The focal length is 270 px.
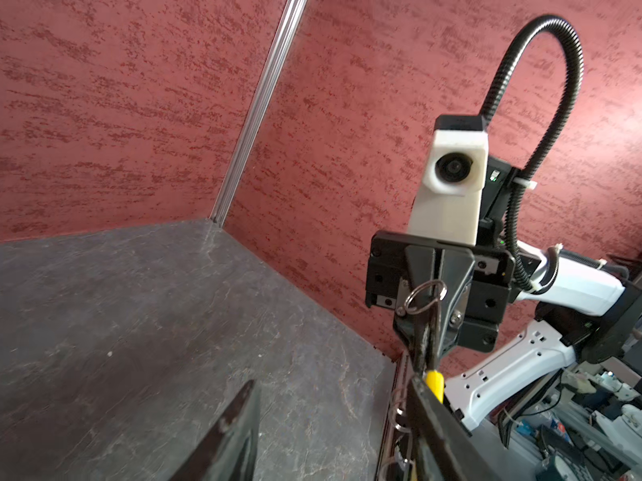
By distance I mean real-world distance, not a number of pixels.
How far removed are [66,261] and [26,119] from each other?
8.71 inches

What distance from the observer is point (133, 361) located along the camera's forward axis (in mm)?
420

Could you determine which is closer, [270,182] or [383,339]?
[383,339]

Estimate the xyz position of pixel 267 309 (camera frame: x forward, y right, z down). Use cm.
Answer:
(66.0, -12.6, 15.5)

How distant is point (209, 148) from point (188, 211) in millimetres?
199

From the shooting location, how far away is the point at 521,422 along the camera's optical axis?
73.5cm

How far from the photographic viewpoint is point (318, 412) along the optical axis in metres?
0.491

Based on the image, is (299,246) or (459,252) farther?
(299,246)

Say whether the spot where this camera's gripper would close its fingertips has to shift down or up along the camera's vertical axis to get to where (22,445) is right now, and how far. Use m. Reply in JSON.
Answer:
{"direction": "down", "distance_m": 0.150}

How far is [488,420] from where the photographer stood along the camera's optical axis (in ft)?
2.309

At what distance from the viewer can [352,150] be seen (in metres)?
0.758

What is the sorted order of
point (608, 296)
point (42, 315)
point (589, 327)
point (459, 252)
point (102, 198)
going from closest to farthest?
point (459, 252) < point (608, 296) < point (589, 327) < point (42, 315) < point (102, 198)

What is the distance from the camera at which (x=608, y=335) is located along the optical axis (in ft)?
1.161

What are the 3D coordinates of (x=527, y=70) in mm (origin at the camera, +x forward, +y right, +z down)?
(581, 462, -357)

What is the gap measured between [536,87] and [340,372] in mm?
737

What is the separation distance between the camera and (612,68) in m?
0.527

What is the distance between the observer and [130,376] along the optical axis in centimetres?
40.0

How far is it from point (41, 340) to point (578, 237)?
1.000 meters

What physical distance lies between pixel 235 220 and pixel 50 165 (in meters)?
0.490

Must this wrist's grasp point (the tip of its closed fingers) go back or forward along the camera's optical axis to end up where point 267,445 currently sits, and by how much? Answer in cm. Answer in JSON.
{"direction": "forward", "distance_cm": 31.2}

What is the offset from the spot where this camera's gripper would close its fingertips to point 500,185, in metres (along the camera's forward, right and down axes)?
(0.156, 0.168, -0.100)

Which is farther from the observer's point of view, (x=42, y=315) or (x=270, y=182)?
(x=270, y=182)

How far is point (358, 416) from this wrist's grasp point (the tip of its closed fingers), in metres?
0.511

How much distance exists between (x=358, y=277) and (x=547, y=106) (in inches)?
23.40

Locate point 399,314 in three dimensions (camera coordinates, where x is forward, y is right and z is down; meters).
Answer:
(0.201, 0.059, 0.051)

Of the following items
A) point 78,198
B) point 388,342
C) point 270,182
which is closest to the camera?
point 78,198

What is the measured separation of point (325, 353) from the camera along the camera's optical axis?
0.627 metres
